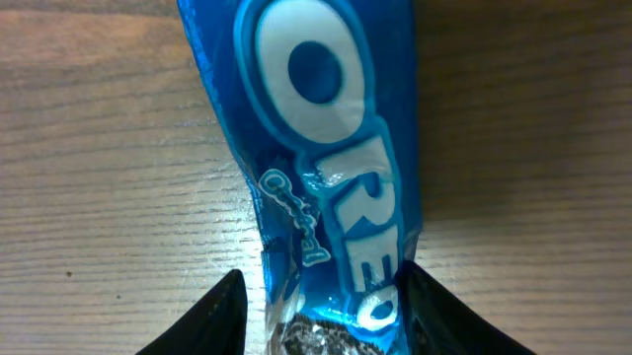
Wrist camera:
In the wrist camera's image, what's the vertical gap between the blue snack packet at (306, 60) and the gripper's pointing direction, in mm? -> 65 mm up
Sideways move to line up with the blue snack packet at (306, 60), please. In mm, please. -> 1 mm left
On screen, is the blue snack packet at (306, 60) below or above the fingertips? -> above
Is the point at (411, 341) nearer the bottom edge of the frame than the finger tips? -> yes
